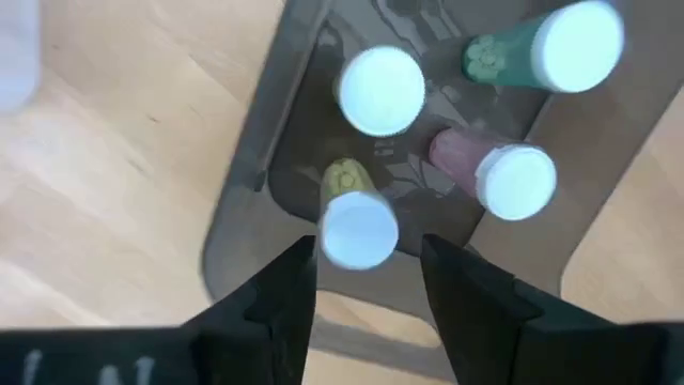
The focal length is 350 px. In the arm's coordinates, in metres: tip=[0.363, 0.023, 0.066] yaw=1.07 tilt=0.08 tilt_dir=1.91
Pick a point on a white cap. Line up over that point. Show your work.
White cap: pixel (358, 229)
Going straight down, the gripper lands at: (374, 250)
Offset right in the image ≈ -0.005 m
Offset up in the image ≈ 0.007 m
Image right, in the arm's axes = (cos(yaw), sin(yaw)) = (cos(1.07), sin(1.07)) = (0.480, 0.877)
Image up, in the arm's axes = (-sin(yaw), cos(yaw)) = (-0.877, 0.480)
Move = offset right × image right + offset up × image up = -0.005 × (0.480, 0.877) + 0.007 × (-0.877, 0.480) = (-0.009, -0.001) m
Target = tip + move = (0.363, 0.023) + (-0.009, -0.001) = (0.354, 0.022) m
Distance to move = √((-0.009)² + (-0.001)²) = 0.009 m
Lined up to begin with (within 0.02 m)? 0.009 < 0.02, so yes
